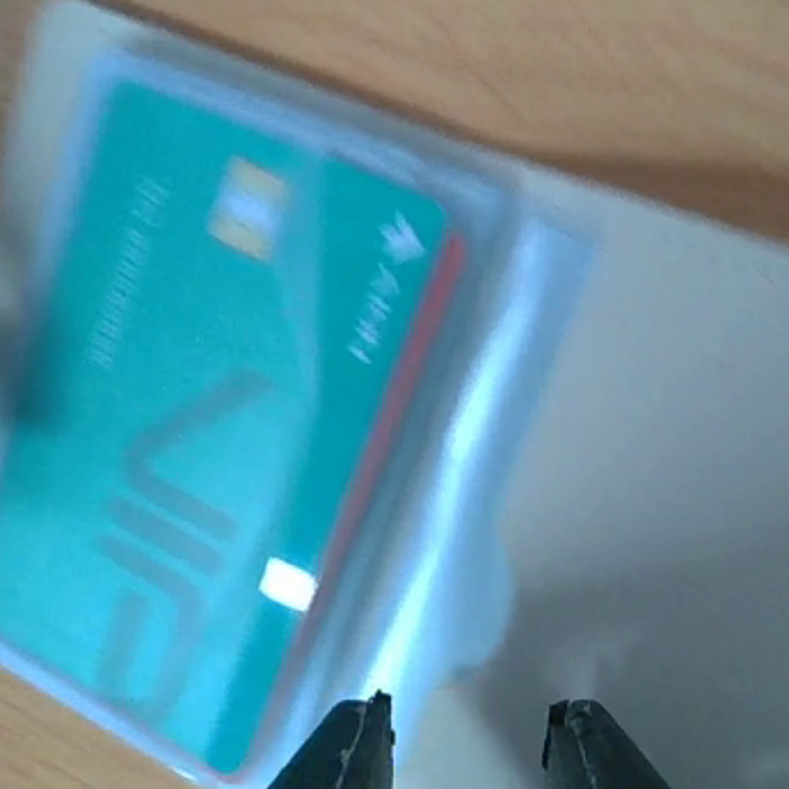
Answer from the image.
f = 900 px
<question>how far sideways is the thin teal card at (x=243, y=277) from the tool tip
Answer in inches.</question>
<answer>Left by 1.2 inches</answer>
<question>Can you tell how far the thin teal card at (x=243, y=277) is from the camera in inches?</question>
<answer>About 4.9 inches</answer>
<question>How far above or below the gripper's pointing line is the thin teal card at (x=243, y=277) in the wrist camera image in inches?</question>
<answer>Up by 1.5 inches</answer>
